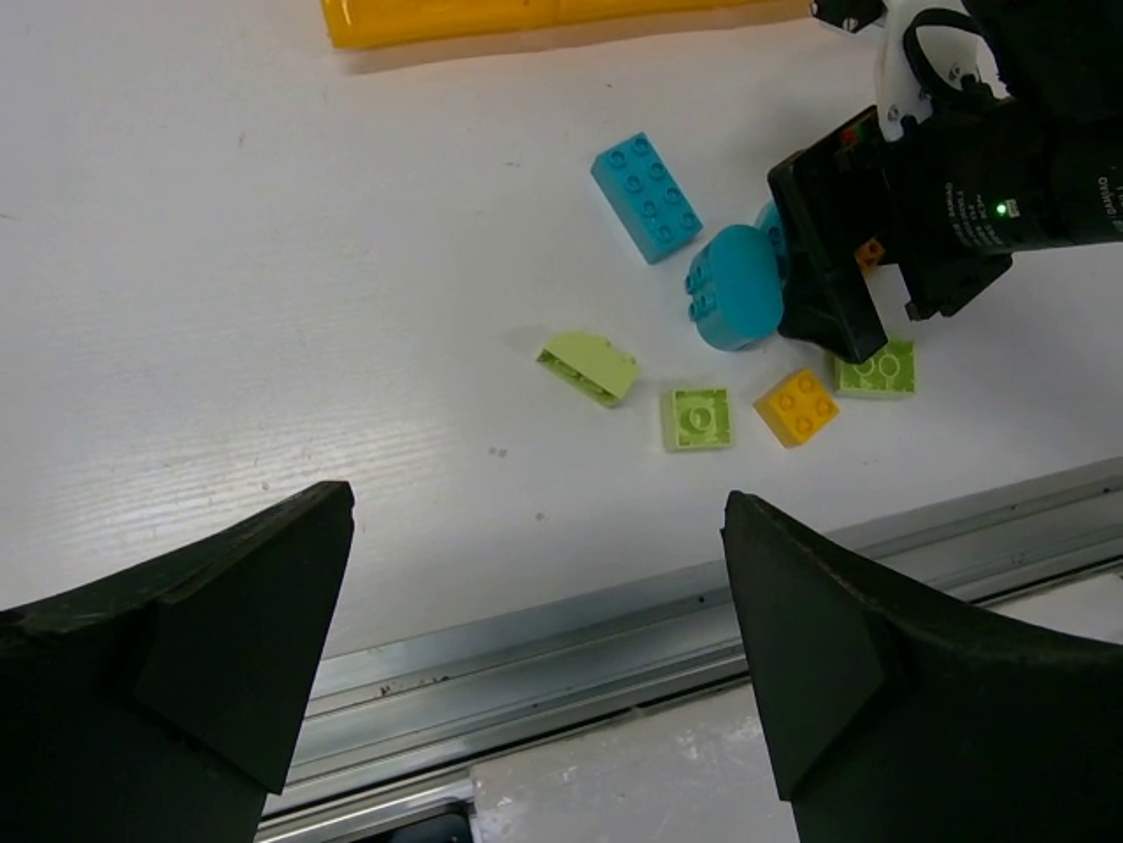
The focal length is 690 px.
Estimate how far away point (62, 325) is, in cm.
33.2
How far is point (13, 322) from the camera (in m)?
0.329
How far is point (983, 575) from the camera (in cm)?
42.0
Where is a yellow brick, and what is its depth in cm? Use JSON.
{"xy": [797, 408], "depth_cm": 37.7}
